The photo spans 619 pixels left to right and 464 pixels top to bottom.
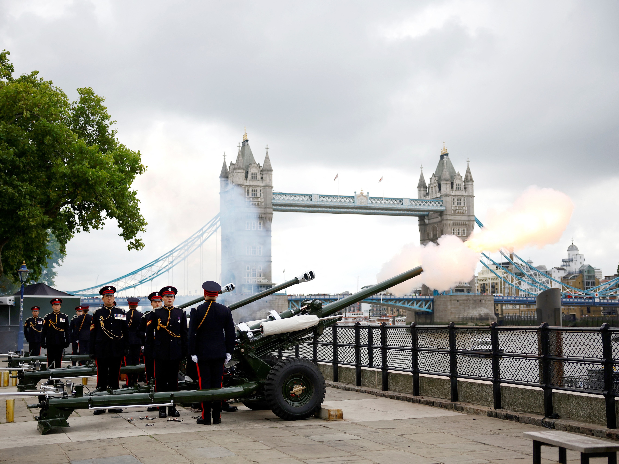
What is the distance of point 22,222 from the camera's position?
2349 centimetres

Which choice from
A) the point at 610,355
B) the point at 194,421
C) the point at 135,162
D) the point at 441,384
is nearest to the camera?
the point at 610,355

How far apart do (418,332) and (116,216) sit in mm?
19075

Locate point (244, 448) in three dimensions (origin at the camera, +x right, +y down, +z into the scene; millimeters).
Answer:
(-648, 2172, 6361)

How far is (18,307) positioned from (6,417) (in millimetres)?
20520

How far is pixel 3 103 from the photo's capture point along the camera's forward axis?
23824 millimetres

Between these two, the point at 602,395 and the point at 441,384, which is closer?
the point at 602,395

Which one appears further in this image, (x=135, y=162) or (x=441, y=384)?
(x=135, y=162)

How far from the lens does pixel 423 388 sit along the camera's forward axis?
399 inches

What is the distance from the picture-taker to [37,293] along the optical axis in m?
26.5

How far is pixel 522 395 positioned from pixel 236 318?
49.9 meters

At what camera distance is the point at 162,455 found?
19.9 ft

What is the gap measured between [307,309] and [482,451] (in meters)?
3.59

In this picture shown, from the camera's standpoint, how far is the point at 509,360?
27.1ft

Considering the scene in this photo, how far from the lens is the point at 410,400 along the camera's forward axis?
393 inches

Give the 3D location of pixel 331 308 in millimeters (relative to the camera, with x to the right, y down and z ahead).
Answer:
(311, 1079, 8935)

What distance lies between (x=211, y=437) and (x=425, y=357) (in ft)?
13.9

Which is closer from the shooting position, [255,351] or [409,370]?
[255,351]

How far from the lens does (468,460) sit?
5790 mm

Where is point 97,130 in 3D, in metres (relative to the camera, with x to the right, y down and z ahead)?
(-9.37, -4.50, 28.18)

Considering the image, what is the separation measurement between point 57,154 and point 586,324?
2683 inches

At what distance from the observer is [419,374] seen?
33.3ft

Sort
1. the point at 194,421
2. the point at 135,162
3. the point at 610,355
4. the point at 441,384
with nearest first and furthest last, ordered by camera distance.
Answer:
the point at 610,355 < the point at 194,421 < the point at 441,384 < the point at 135,162
